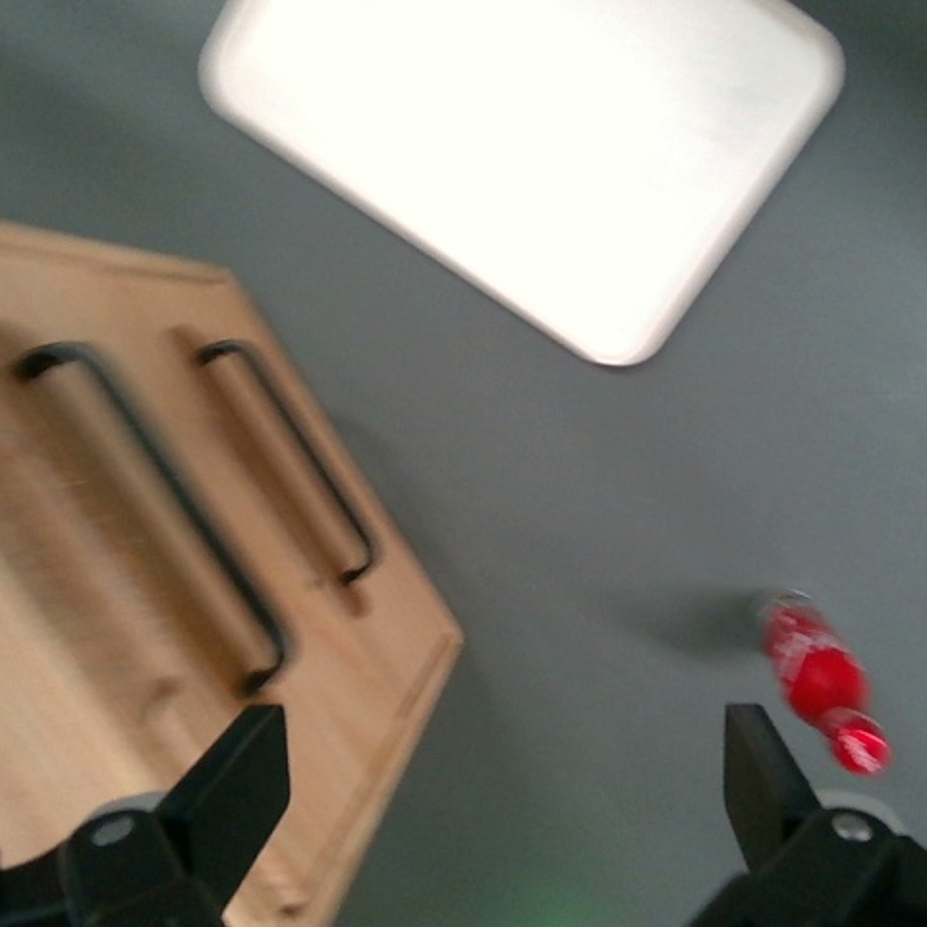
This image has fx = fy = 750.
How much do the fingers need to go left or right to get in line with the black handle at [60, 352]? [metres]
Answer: For the black handle at [60, 352]: 0.190 metres to the left.
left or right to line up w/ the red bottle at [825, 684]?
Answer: Right, judging by the image.
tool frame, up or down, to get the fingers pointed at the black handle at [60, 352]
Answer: For pointing at the black handle at [60, 352], the required vertical shift in the gripper's own frame is up.
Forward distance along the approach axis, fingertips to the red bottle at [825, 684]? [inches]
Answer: Roughly 11.8 inches.
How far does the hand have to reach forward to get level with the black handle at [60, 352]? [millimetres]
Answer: Estimated 159 millimetres.
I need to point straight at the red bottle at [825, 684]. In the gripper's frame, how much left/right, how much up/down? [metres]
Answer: Aligning the claw with the red bottle at [825, 684] in the gripper frame takes 0.186 metres to the right and 0.125 metres down.
